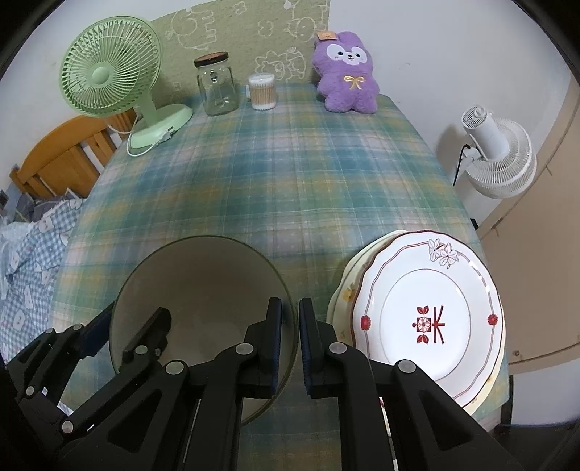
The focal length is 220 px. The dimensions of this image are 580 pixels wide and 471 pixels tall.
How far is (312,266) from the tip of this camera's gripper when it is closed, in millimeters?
110

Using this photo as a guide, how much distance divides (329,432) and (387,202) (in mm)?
279

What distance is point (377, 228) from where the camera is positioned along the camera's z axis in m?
0.255

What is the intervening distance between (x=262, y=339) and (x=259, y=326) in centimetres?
1.0

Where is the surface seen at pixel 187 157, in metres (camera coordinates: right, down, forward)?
(-0.176, -0.159, 0.337)

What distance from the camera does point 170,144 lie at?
1.198 ft

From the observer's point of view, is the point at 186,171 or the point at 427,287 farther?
the point at 186,171

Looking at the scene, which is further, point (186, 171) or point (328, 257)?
point (186, 171)

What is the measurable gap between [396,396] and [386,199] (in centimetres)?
26.8

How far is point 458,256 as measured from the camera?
179mm

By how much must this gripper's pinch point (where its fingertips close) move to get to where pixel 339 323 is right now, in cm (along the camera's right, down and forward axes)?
(3.9, 2.3, 3.6)

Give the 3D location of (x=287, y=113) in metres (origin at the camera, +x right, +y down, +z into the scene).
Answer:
(-0.003, -0.273, 0.393)

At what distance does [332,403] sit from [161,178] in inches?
15.39

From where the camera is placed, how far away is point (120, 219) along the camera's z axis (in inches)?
10.99

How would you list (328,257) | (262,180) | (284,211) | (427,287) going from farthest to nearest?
(262,180) → (284,211) → (328,257) → (427,287)

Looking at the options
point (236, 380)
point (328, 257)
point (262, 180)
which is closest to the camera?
point (236, 380)

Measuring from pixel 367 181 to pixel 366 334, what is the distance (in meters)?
0.220

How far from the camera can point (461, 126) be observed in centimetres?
51.2

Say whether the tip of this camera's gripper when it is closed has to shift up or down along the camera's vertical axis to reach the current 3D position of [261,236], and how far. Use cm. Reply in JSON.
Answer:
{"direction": "up", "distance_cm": 5.0}

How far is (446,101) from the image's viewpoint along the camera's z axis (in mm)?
443

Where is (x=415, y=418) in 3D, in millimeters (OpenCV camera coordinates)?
(35, 47, 41)

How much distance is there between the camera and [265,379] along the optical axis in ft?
0.219

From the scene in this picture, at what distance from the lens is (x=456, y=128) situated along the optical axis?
0.522m

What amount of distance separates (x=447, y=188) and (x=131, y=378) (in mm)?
427

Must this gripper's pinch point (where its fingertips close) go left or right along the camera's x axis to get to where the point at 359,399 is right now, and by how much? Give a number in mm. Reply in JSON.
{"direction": "right", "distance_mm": 19}

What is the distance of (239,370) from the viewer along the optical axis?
2.66 inches

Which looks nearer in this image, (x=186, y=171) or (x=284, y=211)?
(x=284, y=211)
